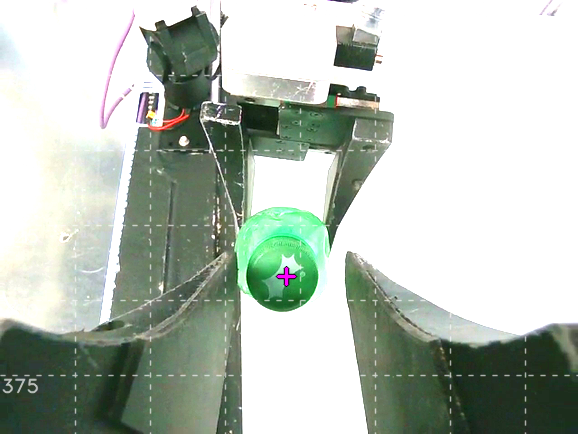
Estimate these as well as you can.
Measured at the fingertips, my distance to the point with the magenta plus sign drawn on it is 8 millimetres.
